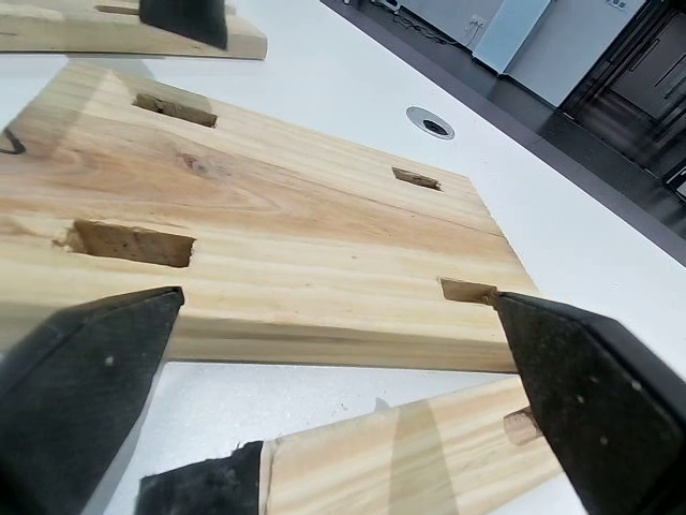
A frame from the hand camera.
What's the distance to the board at pixel x=301, y=226 from the camera position (centimeters)? Return JSON.
Answer: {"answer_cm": 13.6}
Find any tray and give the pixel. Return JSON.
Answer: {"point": null}
